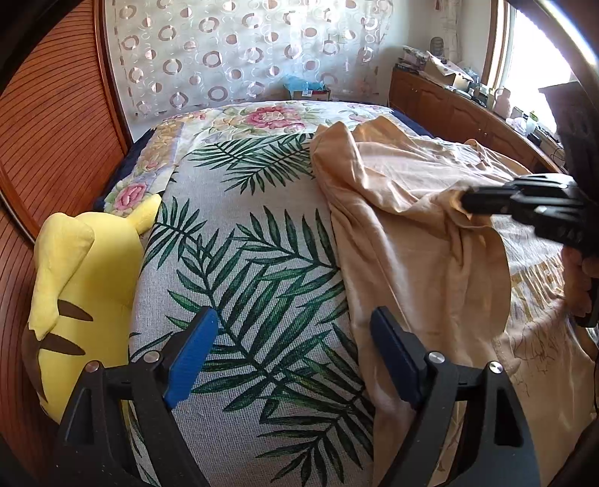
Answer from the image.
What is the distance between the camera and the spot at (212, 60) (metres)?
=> Somewhere near 1.177 metres.
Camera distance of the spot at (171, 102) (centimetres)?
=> Roughly 133.4 centimetres from the viewpoint.
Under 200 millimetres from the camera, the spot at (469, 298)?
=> Yes.
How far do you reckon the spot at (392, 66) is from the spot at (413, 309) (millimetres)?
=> Roughly 2247 millimetres in a straight line.
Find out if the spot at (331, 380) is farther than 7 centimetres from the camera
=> Yes.
